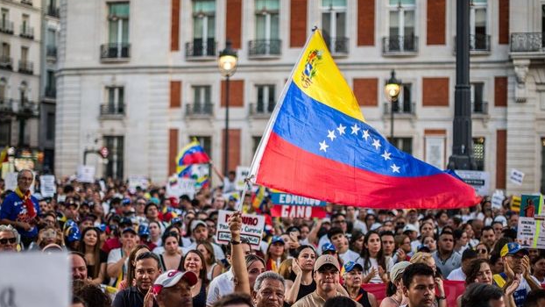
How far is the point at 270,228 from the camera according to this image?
17.7 m

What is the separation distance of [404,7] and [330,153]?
31236 mm

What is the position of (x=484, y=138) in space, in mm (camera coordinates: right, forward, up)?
(9152, 38958, 663)

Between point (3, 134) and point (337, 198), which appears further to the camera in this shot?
point (3, 134)

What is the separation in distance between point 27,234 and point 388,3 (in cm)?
2978

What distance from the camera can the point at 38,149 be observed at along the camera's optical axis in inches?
3030

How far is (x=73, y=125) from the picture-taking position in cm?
4430

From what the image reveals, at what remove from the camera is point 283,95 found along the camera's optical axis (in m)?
9.85

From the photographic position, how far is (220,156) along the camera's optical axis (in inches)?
1642

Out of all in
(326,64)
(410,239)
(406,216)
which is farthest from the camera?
(406,216)

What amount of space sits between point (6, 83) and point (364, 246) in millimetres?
66053

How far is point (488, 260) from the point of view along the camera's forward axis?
1035cm

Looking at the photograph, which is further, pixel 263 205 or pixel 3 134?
pixel 3 134

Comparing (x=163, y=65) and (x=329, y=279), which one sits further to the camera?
(x=163, y=65)

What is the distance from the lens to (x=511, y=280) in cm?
976

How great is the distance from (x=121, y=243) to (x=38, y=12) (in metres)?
68.5

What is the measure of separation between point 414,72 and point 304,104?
3039 cm

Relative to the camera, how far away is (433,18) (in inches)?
1556

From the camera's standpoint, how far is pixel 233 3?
42.1 metres

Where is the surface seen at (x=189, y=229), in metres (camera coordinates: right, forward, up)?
(-1.55, 16.91, -1.42)

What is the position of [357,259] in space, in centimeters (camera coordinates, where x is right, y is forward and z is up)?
(118, 1243, -146)

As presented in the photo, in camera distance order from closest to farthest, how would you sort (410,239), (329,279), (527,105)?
1. (329,279)
2. (410,239)
3. (527,105)

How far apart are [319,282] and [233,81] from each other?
3388 cm
